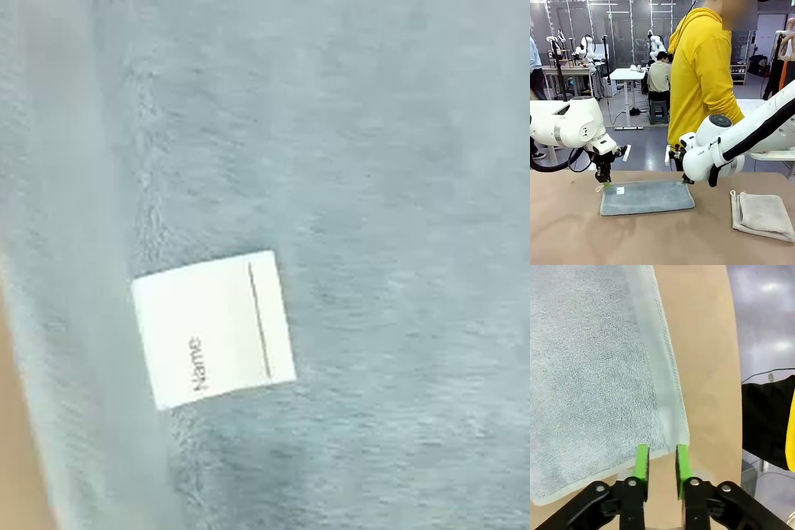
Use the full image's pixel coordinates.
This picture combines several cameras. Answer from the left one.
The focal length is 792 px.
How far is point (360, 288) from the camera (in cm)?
18.3
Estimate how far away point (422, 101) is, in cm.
16.9
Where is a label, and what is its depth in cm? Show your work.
Position in the image: (214, 328)
Edge pixels: (141, 345), (284, 313)
Span in the image = sqrt((284 - 141)^2 + (345 - 313)^2) = 147 px
Physical span: about 3.5 cm
Depth = focal length * physical span / span in the image = 792 * 3.5 / 147 = 18.9 cm
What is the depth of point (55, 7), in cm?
16.8
